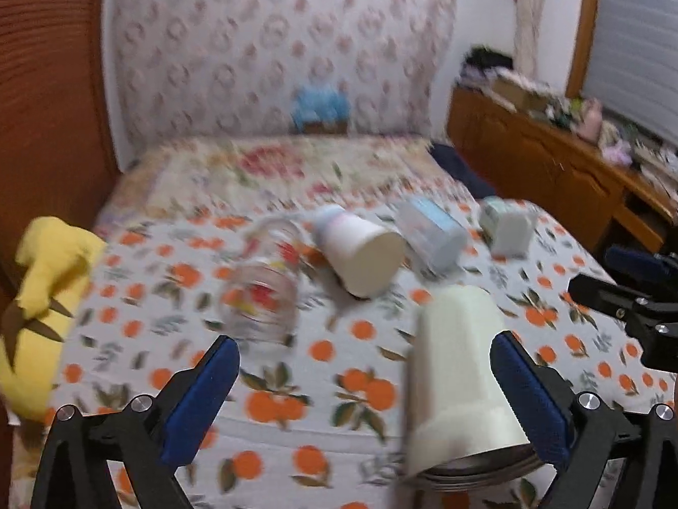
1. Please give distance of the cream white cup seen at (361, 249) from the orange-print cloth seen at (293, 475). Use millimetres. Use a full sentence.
Measured point to point, the cream white cup seen at (361, 249) and the orange-print cloth seen at (293, 475) are 184 millimetres apart.
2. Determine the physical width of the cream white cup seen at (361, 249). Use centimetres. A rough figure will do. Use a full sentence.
The cream white cup seen at (361, 249) is approximately 6 centimetres in width.
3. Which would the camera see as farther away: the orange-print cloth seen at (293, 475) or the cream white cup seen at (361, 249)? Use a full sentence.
Between the orange-print cloth seen at (293, 475) and the cream white cup seen at (361, 249), the more distant from the lens is the cream white cup.
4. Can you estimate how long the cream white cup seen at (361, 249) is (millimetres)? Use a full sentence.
The overall length of the cream white cup seen at (361, 249) works out to 89 millimetres.
